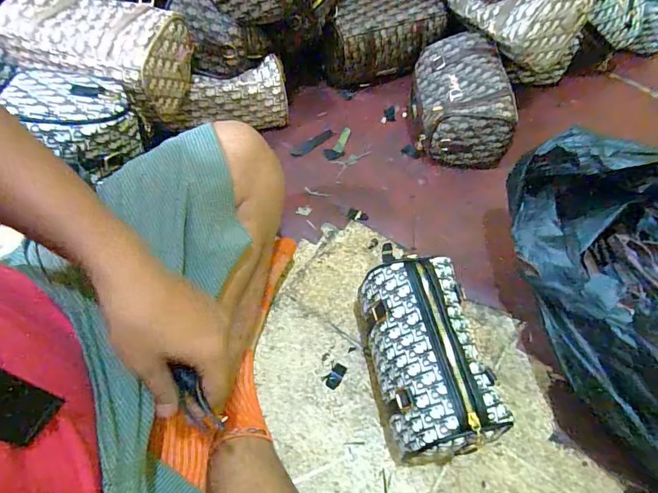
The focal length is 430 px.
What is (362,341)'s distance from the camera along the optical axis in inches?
23.83

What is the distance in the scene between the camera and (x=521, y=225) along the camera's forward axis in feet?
1.949

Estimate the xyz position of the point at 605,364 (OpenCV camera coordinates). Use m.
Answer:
(0.351, 0.149, 0.533)

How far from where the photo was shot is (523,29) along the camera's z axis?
0.694 m

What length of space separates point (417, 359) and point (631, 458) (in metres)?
0.314

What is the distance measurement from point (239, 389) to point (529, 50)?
0.702 meters

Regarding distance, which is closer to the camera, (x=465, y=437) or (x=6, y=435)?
(x=6, y=435)

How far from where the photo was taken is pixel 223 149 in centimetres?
46.1

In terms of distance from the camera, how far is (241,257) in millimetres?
459

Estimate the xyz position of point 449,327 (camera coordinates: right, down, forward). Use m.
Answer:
(0.132, 0.089, 0.463)

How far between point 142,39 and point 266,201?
30.1 cm

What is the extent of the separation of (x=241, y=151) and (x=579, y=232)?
0.457m

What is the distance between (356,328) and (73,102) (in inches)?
18.01

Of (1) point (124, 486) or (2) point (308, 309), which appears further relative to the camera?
(2) point (308, 309)

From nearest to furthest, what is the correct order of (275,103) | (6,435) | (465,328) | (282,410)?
(6,435) < (465,328) < (282,410) < (275,103)

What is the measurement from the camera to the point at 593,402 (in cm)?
54.6

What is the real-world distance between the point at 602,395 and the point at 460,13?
0.697 meters

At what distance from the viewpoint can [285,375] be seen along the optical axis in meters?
0.577

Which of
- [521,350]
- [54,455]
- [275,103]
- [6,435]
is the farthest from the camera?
[275,103]

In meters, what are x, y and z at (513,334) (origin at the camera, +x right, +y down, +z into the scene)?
(0.271, 0.130, 0.621)

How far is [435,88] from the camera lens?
30.81 inches

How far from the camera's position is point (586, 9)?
69.3cm

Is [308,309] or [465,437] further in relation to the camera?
[308,309]
